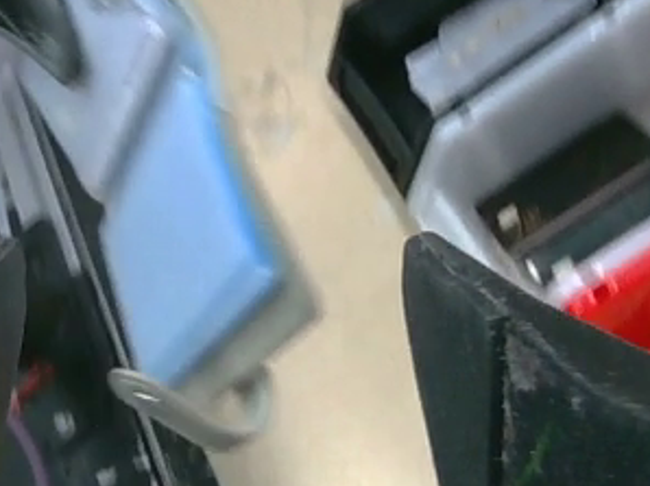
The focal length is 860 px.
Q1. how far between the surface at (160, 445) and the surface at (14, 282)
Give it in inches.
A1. 17.9 inches

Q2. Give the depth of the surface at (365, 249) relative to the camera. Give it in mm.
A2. 560 millimetres

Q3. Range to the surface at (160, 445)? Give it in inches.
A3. 22.5 inches

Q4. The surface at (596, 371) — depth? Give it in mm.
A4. 91 millimetres

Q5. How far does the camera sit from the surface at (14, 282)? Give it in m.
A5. 0.138 metres

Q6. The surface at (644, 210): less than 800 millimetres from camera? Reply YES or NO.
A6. YES

